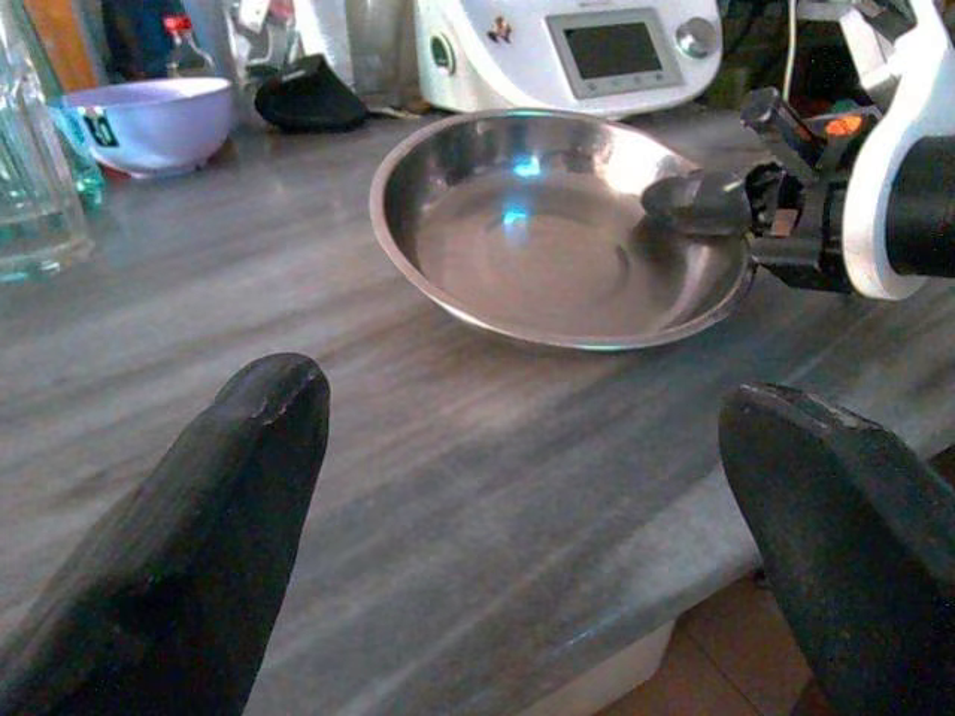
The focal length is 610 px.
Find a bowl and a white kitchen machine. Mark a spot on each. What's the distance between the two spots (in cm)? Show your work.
Bowl: pixel (154, 127), depth ≈ 45.2 cm
White kitchen machine: pixel (605, 58), depth ≈ 51.4 cm
Offset in the image plane ≈ 36.1 cm
Depth offset = 51.4 - 45.2 = 6.2 cm
Distance = sqrt(offset in the image plane^2 + depth offset^2) = sqrt(36.1^2 + 6.2^2) = 36.6 cm
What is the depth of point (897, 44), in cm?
20.8
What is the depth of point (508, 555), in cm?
15.3
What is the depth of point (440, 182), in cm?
28.9
